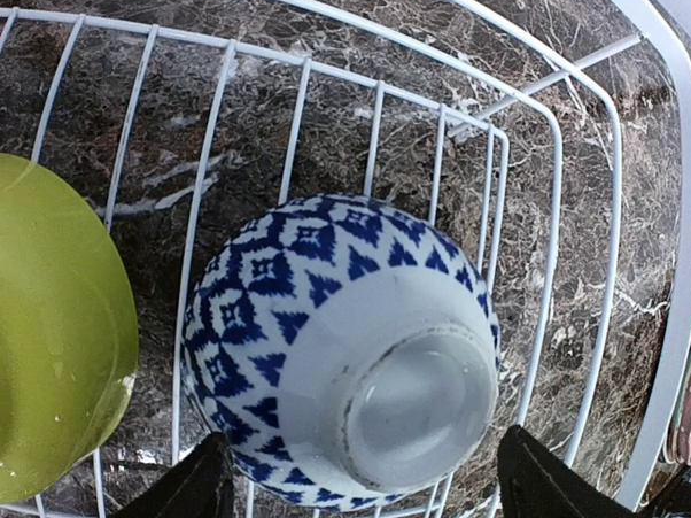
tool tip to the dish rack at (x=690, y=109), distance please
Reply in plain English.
Measured from the fingertips, the dish rack at (x=690, y=109) is 16.0 cm away.
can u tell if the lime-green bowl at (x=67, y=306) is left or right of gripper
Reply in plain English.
The lime-green bowl at (x=67, y=306) lies to the gripper's left.
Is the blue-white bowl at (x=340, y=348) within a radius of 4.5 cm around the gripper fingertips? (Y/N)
Y.
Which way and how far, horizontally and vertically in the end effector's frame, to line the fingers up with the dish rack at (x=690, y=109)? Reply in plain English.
The in-plane displacement from the gripper axis to the dish rack at (x=690, y=109) amounts to 12.1 cm to the right and 9.0 cm up.
